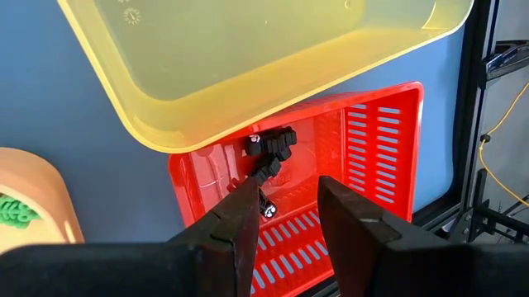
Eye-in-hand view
Test item: indicate whether the yellow tray at 204,63 is located left or right of the gripper. left
Along the approach direction, how far must the gripper still advance to reach the yellow tray at 204,63? No need to be exact. Say it as you would aloud. seven centimetres
left shift needed to align gripper with the red tray at 355,128? Yes or no? no
